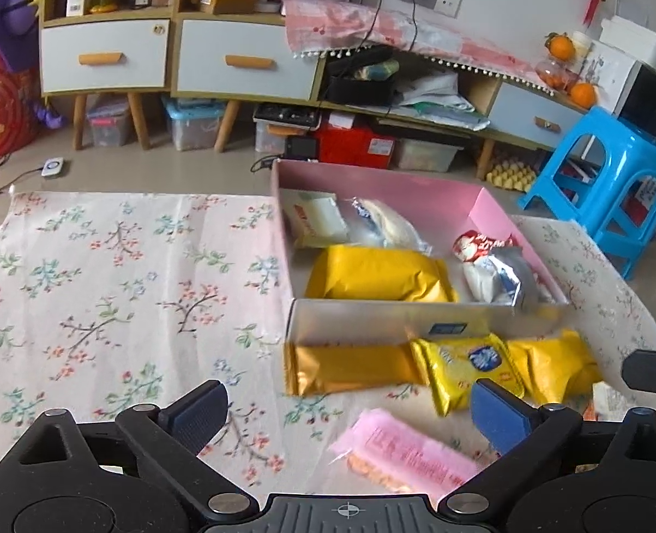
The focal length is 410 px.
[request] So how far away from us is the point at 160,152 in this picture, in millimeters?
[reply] approx. 1079 millimeters
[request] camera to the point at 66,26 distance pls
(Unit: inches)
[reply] approx. 28.9 inches
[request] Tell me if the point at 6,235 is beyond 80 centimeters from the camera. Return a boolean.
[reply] false
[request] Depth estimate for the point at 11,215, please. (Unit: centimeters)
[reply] approx. 32.7 centimeters
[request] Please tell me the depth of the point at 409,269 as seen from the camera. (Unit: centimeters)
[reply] approx. 30.8 centimeters
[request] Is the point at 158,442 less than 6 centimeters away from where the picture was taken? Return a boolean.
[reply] false
